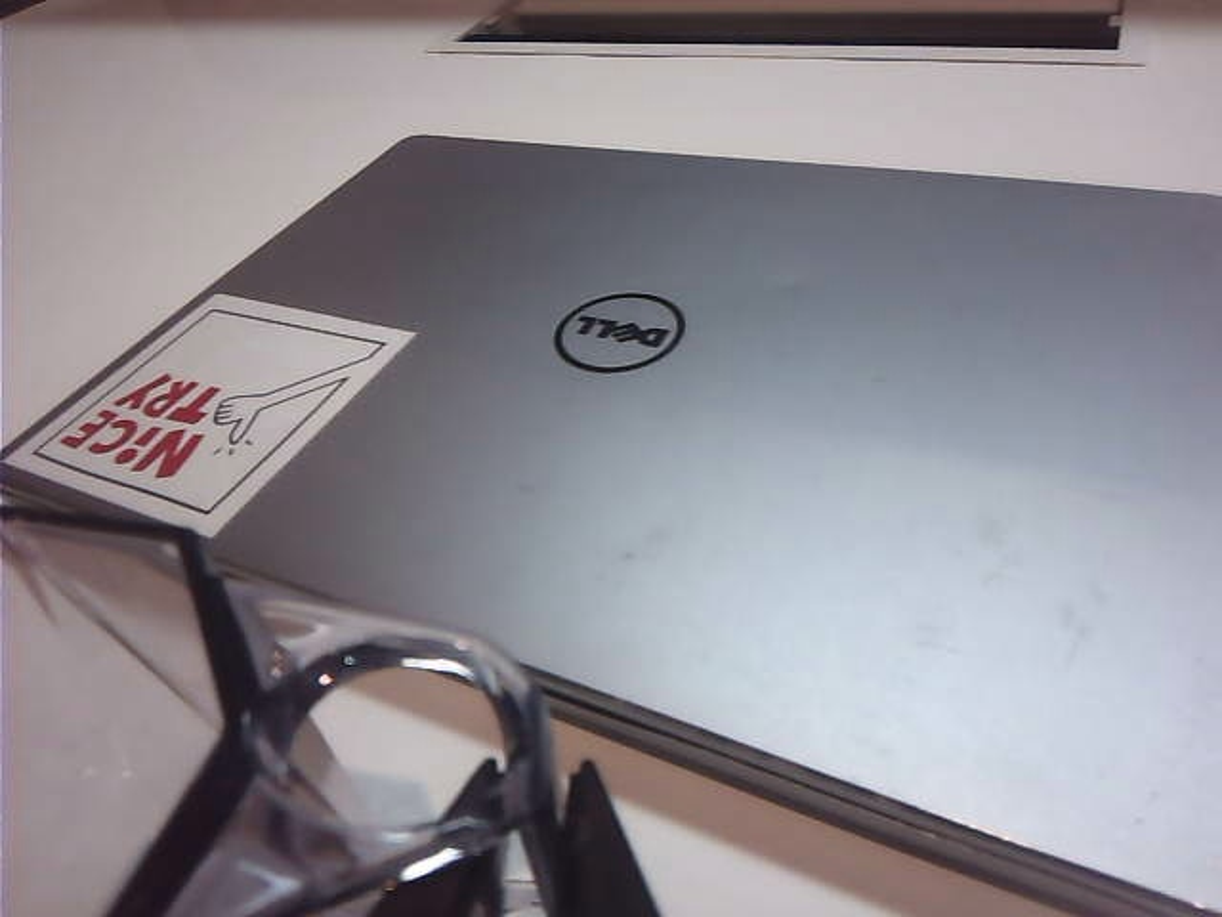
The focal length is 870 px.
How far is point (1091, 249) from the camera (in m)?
0.261
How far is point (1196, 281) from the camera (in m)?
0.243
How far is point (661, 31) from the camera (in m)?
0.516
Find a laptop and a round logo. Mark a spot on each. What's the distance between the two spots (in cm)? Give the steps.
Laptop: pixel (816, 467), depth: about 21.2 cm
Round logo: pixel (621, 333), depth: about 26.4 cm
Offset across the image: about 6.2 cm
Depth offset = 26.4 - 21.2 = 5.2 cm
Total distance = sqrt(offset across the image^2 + depth offset^2) = sqrt(6.2^2 + 5.2^2) = 8.1 cm
